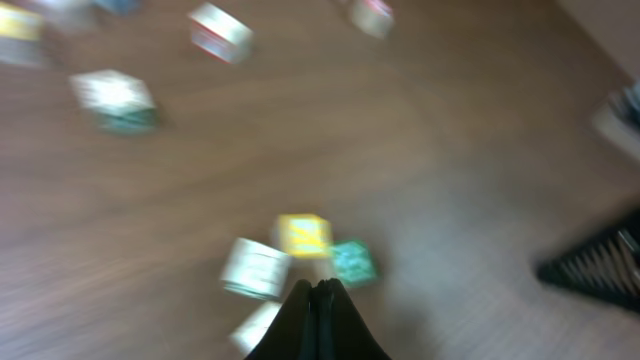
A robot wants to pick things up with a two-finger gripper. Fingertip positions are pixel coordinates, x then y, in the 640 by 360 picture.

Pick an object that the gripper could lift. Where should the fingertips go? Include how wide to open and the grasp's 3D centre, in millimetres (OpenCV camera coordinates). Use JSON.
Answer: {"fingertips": [[290, 214], [301, 282]], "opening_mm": 55, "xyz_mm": [-20, 52, 256]}

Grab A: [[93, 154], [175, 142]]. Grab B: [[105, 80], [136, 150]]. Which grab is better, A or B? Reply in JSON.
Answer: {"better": "B", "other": "misses"}

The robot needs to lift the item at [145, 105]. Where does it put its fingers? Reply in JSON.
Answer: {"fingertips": [[84, 119], [163, 107]]}

